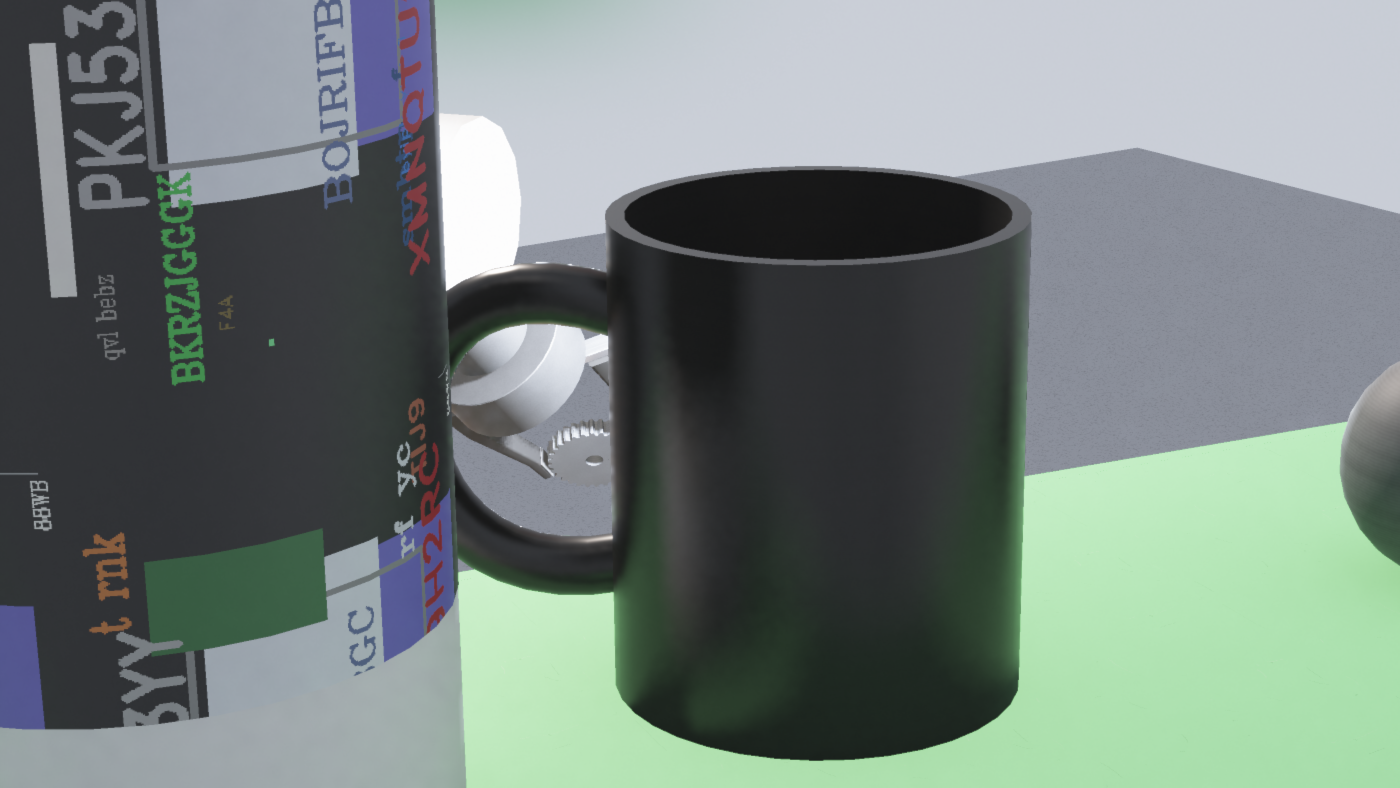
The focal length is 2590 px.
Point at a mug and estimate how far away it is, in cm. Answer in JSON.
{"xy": [794, 454], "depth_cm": 38.4}
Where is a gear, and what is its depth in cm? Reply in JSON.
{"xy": [582, 453], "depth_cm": 151.1}
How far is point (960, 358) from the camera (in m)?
0.386
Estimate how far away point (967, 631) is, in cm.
40.1
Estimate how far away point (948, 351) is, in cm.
38.5
